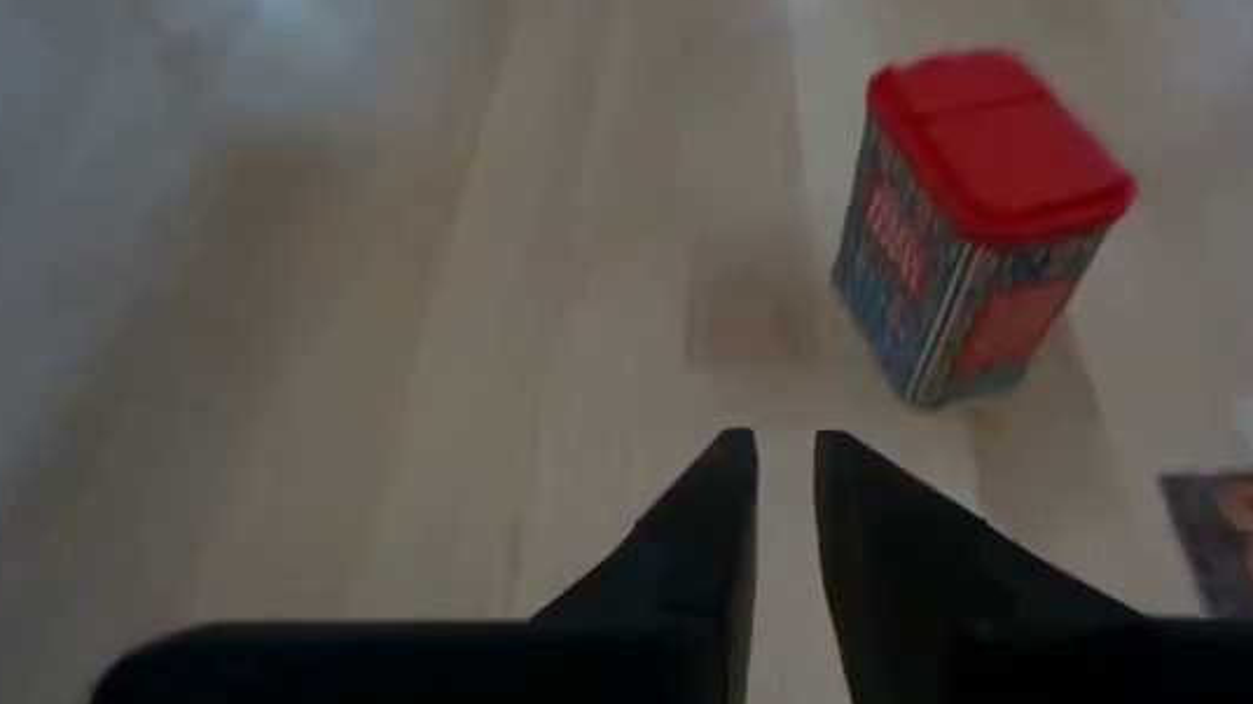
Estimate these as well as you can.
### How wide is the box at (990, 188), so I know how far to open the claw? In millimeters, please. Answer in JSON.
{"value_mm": 66}

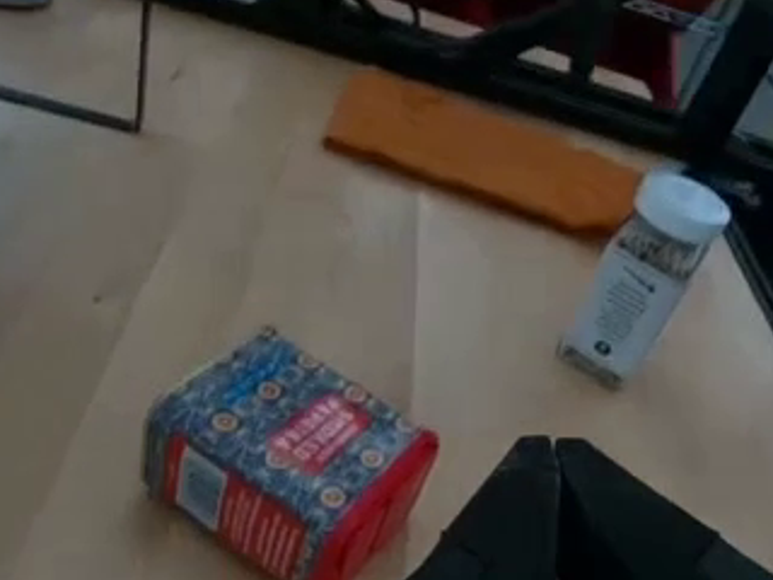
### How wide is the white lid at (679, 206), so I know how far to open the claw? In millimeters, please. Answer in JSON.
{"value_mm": 43}

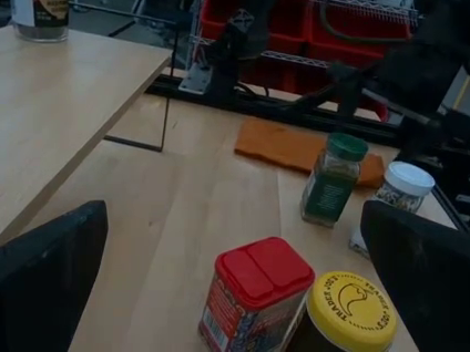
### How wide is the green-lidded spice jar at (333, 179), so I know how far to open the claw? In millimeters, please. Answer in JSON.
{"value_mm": 48}

